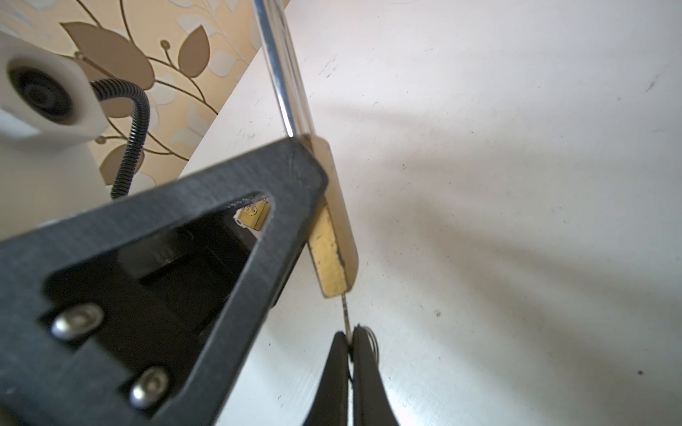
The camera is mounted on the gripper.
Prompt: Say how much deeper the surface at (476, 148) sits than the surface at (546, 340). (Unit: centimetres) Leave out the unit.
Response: 6.8

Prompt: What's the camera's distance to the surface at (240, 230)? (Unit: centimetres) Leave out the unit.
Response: 13.2

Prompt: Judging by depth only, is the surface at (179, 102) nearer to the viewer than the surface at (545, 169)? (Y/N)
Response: N

